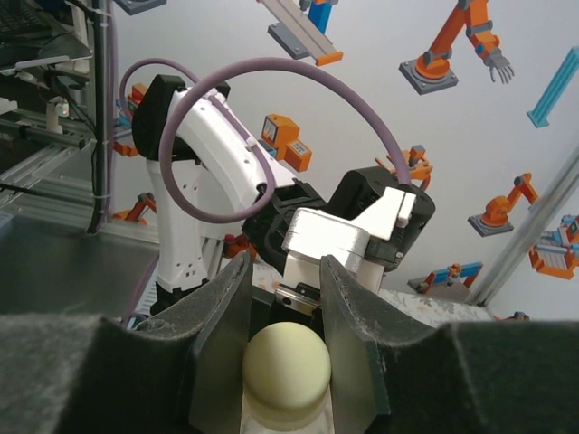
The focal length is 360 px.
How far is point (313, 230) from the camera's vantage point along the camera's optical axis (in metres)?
0.185

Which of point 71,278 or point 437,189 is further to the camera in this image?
point 437,189

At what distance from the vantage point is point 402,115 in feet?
2.447

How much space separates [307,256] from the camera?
0.596ft

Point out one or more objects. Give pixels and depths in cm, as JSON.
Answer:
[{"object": "yellowish cap", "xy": [285, 367], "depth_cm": 11.0}]

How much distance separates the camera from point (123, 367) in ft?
0.142

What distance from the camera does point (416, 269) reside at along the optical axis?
96.7cm

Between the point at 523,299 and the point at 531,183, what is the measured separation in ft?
0.949

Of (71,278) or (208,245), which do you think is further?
(208,245)

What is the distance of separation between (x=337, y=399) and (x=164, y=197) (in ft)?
1.455

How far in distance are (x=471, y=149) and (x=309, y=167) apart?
36.1 centimetres

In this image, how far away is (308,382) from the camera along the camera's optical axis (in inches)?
4.22

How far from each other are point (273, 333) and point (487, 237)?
37.01 inches

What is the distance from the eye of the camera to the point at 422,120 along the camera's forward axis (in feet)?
2.465

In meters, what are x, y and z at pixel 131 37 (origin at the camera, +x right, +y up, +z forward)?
(-0.302, 0.338, 0.668)

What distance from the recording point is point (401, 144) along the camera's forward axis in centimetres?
77.8

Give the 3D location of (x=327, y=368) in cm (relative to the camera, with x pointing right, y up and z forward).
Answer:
(1.2, -4.8, 11.2)

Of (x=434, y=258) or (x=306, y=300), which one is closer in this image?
(x=306, y=300)
